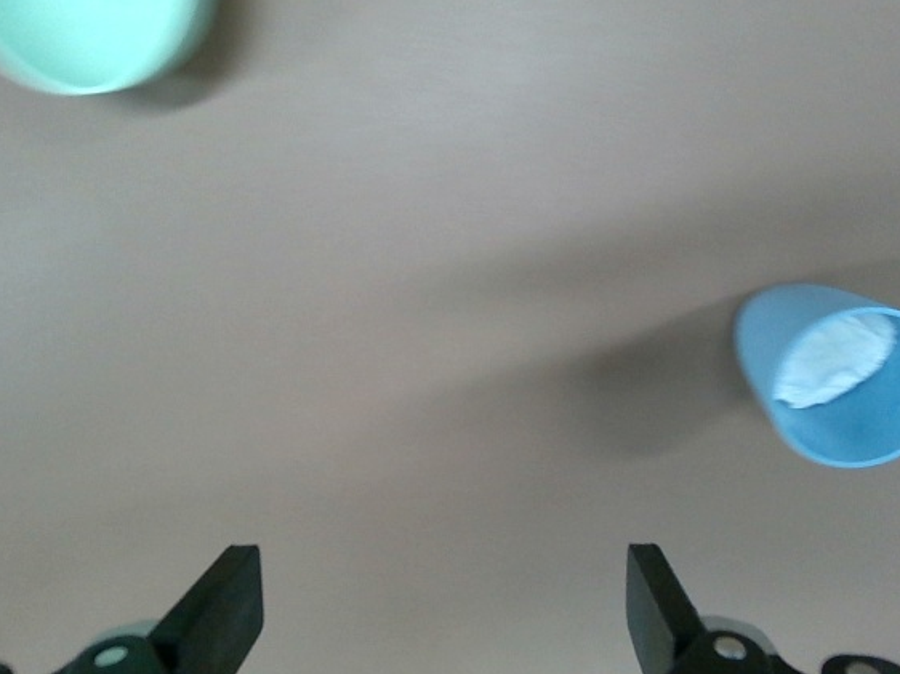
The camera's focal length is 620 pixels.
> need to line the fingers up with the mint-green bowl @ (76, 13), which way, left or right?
Left.
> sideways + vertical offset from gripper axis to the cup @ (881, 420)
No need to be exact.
206 millimetres to the right and 2 millimetres up.
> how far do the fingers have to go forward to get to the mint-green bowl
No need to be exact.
Approximately 202 millimetres.
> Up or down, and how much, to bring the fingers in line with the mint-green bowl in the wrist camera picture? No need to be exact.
220 millimetres up.
